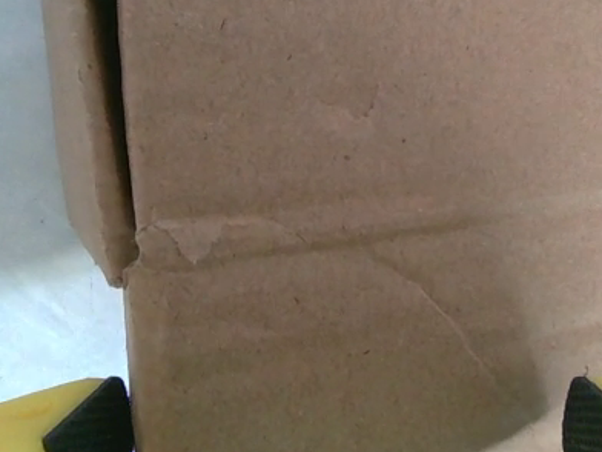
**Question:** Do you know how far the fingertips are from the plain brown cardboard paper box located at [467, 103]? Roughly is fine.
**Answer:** 5 cm.

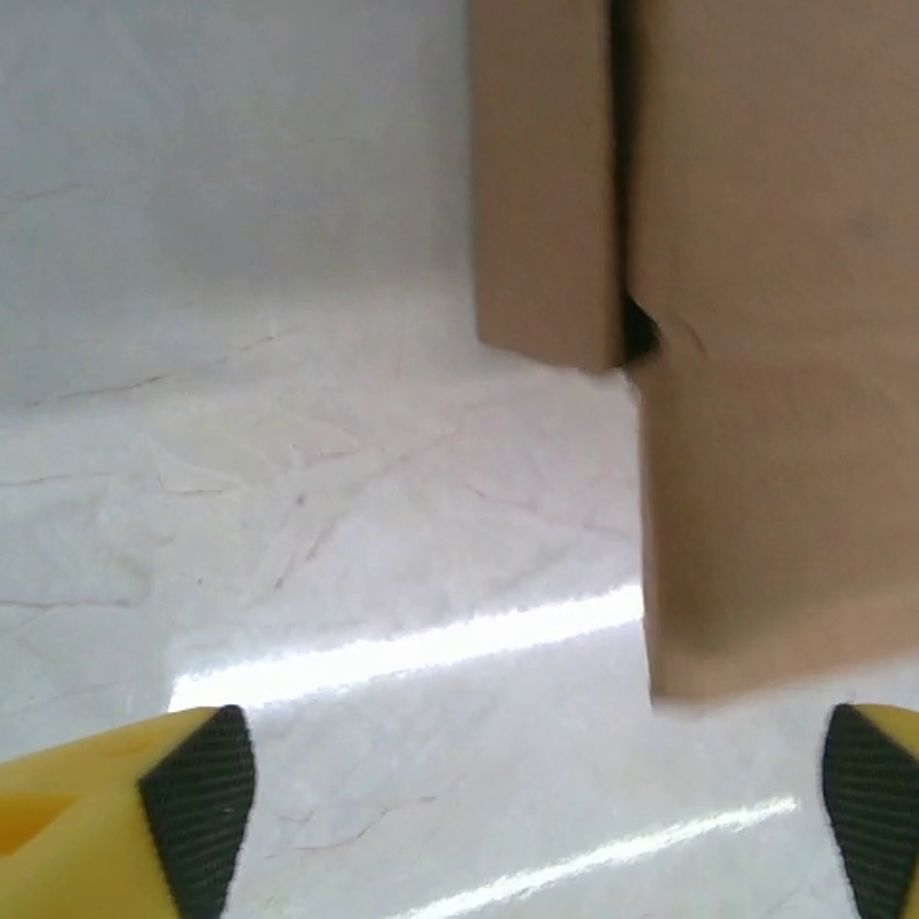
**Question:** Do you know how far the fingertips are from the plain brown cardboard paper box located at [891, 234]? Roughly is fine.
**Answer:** 8 cm.

